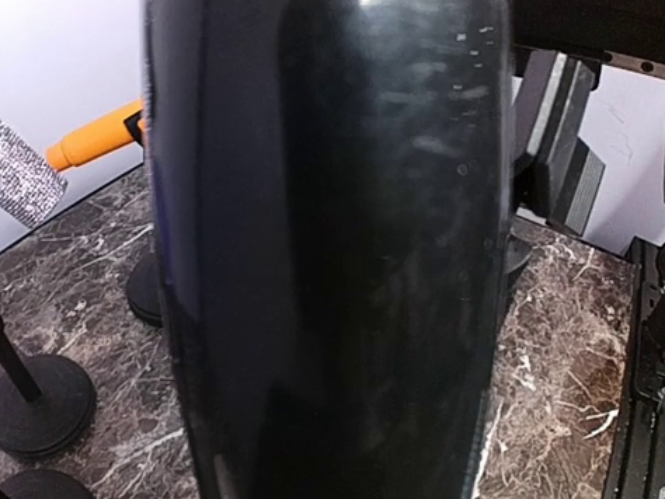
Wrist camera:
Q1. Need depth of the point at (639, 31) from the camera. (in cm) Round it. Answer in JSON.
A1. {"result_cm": 15}

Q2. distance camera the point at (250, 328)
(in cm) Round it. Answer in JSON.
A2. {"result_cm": 5}

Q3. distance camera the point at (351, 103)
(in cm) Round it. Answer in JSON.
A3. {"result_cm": 4}

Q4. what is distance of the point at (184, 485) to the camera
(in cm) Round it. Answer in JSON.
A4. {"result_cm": 33}

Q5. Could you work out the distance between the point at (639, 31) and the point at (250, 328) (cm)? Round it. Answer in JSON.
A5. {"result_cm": 19}

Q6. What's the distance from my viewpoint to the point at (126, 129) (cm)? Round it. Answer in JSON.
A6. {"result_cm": 35}

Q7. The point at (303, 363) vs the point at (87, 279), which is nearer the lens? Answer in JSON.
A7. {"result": "point at (303, 363)"}

